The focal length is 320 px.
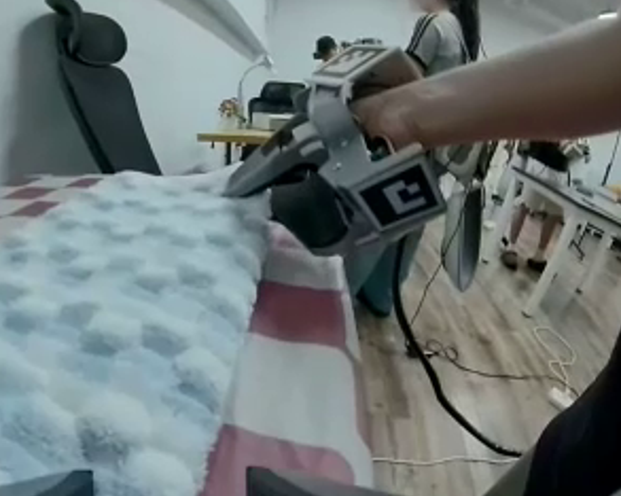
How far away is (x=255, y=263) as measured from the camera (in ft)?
0.747

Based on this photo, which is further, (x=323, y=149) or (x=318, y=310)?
(x=323, y=149)

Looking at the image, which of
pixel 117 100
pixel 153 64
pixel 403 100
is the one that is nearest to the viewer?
pixel 403 100

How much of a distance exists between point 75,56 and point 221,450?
0.798m

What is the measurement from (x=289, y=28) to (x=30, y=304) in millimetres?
4934

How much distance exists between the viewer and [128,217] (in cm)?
23.5

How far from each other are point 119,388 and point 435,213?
0.230 m

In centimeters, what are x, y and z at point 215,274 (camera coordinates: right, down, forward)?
(-5.7, 1.5, 19.2)

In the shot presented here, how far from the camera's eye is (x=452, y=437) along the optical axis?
1.055m

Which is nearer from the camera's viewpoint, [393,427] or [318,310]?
[318,310]

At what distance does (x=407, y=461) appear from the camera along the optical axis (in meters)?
0.928

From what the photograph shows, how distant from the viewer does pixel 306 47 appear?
4175 mm

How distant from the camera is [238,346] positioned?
0.158 meters

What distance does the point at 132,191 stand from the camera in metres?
0.283

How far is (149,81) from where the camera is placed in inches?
46.08

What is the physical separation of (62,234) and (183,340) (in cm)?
14.8

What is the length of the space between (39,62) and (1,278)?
0.765m

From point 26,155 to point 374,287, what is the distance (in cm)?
148.6

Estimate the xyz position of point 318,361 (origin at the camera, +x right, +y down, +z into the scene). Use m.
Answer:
(0.008, 0.068, 0.194)

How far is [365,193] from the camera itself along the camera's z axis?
0.766 feet

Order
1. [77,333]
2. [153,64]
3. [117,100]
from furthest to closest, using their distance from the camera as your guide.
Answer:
[153,64] > [117,100] > [77,333]

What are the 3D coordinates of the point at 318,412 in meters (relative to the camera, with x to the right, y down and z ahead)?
(0.009, 0.084, 0.159)
